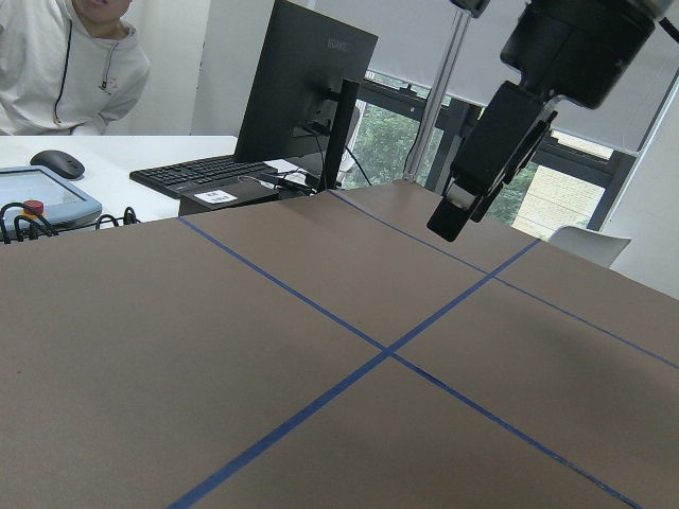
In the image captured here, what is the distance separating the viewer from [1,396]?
38.4cm

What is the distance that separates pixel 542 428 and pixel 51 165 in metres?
1.03

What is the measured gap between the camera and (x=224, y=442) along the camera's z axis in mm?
404

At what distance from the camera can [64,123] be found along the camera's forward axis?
1.55m

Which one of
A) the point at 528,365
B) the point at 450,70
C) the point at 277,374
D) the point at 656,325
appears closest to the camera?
the point at 277,374

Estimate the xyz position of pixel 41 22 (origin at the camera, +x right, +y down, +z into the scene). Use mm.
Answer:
(-852, -670, 1401)

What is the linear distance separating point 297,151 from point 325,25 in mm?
279

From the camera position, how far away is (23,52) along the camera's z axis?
140.6 centimetres

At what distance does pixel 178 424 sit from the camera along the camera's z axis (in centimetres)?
40.7

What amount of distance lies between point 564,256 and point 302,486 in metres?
0.95

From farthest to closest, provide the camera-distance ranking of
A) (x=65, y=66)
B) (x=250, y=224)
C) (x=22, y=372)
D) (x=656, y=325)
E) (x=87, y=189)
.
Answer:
(x=65, y=66) → (x=87, y=189) → (x=656, y=325) → (x=250, y=224) → (x=22, y=372)

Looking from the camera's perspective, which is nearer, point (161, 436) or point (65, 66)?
point (161, 436)

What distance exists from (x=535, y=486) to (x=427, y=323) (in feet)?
0.86

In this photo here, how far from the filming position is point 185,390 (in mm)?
444

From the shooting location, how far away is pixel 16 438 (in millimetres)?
355

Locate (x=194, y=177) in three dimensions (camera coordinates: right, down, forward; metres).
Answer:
(-0.356, -0.195, 1.212)

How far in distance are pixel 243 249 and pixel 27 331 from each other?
318 millimetres

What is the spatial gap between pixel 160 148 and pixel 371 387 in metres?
1.11

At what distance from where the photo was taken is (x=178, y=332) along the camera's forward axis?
515mm

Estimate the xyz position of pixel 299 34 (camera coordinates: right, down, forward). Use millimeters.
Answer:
(-78, -434, 960)

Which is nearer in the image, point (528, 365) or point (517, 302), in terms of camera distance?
point (528, 365)

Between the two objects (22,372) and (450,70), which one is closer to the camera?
(22,372)

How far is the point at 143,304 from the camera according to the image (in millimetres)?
541
